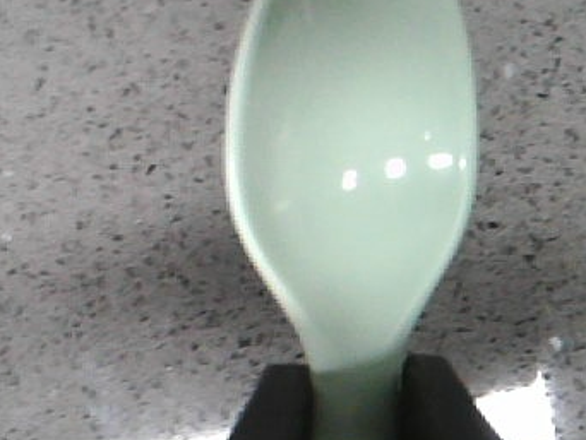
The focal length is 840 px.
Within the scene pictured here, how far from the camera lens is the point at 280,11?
115mm

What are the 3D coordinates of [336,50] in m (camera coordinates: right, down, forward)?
(0.006, -0.022, 0.111)

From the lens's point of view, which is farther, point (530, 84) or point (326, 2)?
point (530, 84)

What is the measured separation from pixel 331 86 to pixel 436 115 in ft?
0.048

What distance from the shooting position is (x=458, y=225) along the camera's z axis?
0.114m

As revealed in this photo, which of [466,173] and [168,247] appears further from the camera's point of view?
[168,247]

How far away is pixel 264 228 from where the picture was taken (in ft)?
0.374

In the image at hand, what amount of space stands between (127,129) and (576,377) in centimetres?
12.9

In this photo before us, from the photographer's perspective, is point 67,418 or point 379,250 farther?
point 67,418

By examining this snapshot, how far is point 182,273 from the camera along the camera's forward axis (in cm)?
21.6

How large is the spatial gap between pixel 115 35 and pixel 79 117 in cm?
2.3

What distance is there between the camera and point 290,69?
0.369 ft

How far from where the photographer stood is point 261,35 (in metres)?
0.116

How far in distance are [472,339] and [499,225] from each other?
3.0 centimetres

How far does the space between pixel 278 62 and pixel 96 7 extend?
122mm

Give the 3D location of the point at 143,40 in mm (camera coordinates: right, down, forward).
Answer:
(-38, -46, 220)

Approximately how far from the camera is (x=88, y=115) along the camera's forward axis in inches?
8.65

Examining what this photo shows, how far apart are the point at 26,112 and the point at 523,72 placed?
0.417ft

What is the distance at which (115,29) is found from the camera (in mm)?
220

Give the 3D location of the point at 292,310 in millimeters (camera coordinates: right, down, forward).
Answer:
(0, 12, 116)

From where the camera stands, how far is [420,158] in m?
0.113
